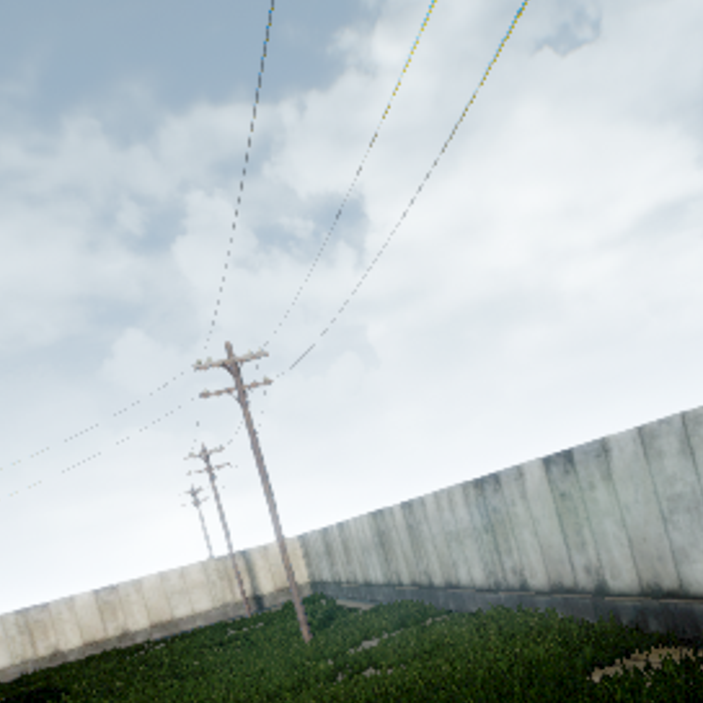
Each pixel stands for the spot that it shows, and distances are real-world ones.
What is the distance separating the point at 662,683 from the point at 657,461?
12.9ft

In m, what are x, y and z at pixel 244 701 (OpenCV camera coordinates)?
(-2.40, 7.78, 17.33)

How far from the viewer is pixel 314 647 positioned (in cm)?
2287

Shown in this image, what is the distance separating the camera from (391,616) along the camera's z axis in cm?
2428

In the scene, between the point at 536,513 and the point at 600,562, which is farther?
the point at 536,513

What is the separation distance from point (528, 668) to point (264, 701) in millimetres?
6187

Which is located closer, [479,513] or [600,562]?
[600,562]

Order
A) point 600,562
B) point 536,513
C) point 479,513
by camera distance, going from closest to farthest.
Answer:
1. point 600,562
2. point 536,513
3. point 479,513

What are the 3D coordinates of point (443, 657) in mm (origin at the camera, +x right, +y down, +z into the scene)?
(1901, 6415, 16259)

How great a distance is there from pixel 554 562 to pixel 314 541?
28.4 m

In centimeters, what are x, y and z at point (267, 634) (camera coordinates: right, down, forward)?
(-318, 1073, 2989)

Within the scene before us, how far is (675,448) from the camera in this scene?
490 inches

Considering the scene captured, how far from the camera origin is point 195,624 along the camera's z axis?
151 feet

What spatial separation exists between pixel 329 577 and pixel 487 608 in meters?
21.9

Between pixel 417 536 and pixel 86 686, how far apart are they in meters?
14.1

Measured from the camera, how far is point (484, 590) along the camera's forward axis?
2120cm

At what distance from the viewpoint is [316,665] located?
18.7 metres

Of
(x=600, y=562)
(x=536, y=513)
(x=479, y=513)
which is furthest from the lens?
(x=479, y=513)

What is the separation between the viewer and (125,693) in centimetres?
2474

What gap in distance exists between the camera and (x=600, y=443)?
14.5 meters

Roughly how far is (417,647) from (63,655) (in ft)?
108

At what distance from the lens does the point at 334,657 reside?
21280mm
